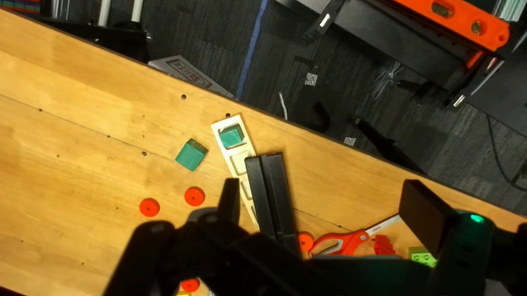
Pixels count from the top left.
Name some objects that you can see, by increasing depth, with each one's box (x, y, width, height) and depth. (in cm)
green block: [219, 124, 26, 24], 49.1 cm
green block: [175, 139, 33, 32], 51.6 cm
black rectangular bar: [245, 153, 56, 104], 52.0 cm
red plastic piece: [374, 235, 22, 20], 54.0 cm
red plastic piece: [308, 230, 61, 27], 56.1 cm
red scissors: [308, 214, 93, 43], 56.2 cm
red plastic piece: [392, 0, 117, 51], 56.4 cm
red disc: [184, 187, 21, 20], 56.4 cm
red plastic piece: [298, 231, 16, 21], 56.9 cm
red disc: [140, 198, 20, 19], 58.3 cm

